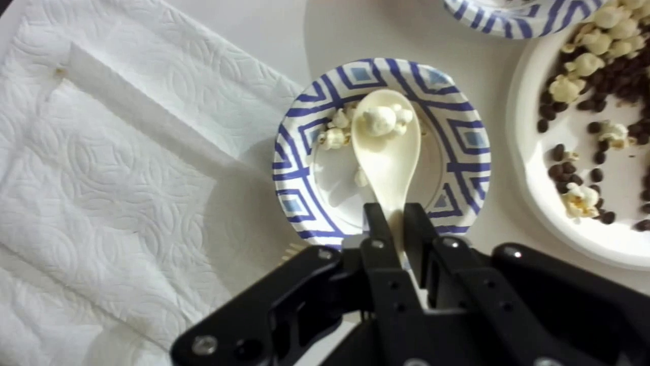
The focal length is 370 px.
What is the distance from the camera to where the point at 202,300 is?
314 mm

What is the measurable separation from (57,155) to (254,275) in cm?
18.6

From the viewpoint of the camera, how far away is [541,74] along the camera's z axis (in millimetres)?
268

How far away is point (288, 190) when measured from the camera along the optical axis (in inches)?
10.47

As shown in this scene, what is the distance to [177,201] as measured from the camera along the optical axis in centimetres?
30.2

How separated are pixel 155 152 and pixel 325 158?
13.6 cm

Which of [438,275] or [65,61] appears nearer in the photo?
[438,275]

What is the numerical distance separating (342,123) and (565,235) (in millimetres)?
184

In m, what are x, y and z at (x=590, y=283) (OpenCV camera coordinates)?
(0.073, 0.027, 0.104)

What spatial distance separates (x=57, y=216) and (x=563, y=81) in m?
0.406

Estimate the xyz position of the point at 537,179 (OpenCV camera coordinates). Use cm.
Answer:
(15.2, -0.5, 27.0)

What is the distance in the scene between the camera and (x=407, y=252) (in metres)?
0.162

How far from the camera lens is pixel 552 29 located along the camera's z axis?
0.712 ft

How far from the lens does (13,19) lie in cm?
28.7

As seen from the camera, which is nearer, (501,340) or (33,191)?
(501,340)

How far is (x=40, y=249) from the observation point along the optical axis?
312 millimetres

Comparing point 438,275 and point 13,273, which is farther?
point 13,273

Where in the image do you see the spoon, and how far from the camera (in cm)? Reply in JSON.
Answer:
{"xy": [390, 160], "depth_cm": 17.1}
